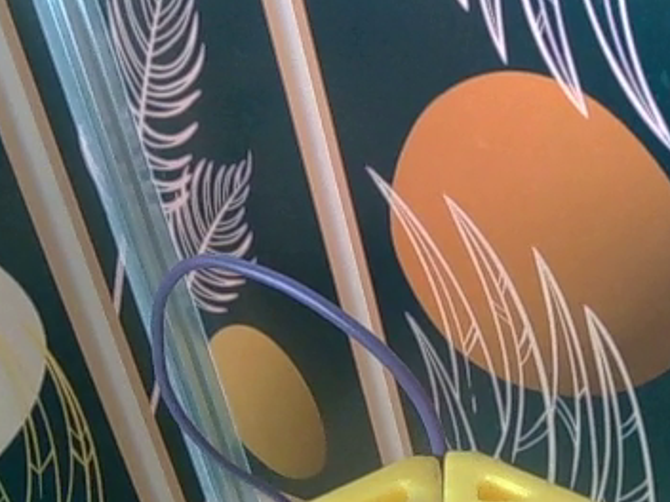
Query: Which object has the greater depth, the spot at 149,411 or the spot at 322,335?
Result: the spot at 149,411
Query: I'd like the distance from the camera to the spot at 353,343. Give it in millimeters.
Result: approximately 651 mm
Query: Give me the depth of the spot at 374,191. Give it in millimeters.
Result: approximately 562 mm
